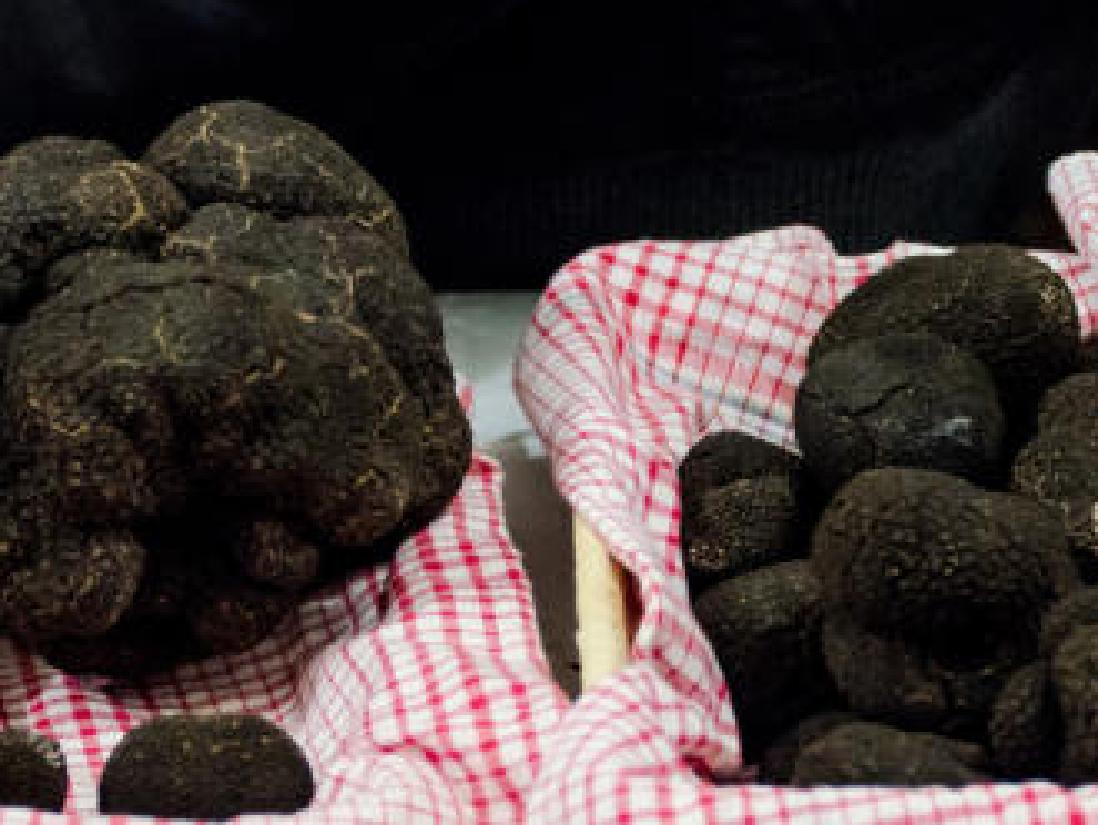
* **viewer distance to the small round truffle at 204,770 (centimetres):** 65
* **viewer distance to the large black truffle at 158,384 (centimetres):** 68
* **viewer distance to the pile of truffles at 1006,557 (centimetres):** 66
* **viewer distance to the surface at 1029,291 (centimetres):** 74
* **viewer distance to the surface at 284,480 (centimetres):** 70
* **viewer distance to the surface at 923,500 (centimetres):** 66
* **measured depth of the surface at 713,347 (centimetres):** 81
